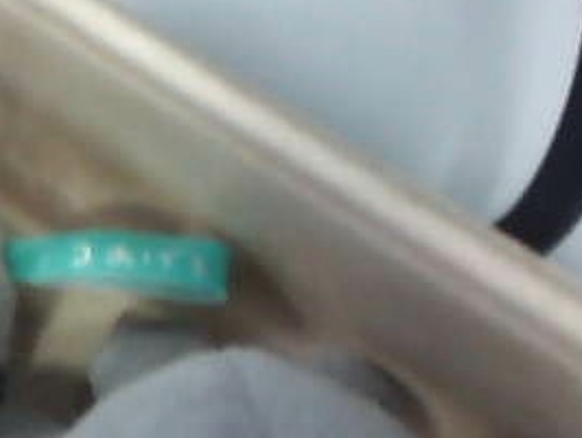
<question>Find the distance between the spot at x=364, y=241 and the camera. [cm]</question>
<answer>12.0 centimetres</answer>
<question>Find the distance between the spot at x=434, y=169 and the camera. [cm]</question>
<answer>16.1 centimetres</answer>
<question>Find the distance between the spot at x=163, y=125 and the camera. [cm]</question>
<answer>12.8 centimetres</answer>
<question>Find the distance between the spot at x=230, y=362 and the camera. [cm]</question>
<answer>11.1 centimetres</answer>
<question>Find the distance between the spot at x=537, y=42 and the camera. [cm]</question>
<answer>16.2 centimetres</answer>
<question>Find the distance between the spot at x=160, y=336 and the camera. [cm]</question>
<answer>15.0 centimetres</answer>
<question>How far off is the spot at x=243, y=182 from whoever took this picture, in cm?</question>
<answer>12.7 centimetres</answer>
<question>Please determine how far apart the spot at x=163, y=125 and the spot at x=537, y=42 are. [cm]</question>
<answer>6.6 centimetres</answer>
